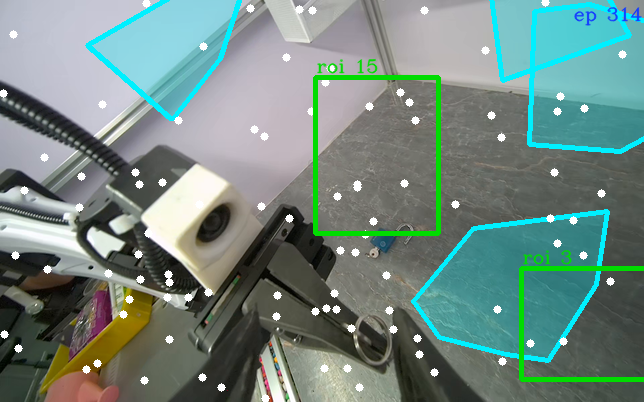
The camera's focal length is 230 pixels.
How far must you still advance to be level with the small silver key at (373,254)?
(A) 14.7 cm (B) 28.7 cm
B

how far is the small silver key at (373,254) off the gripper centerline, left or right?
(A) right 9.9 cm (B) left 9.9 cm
A

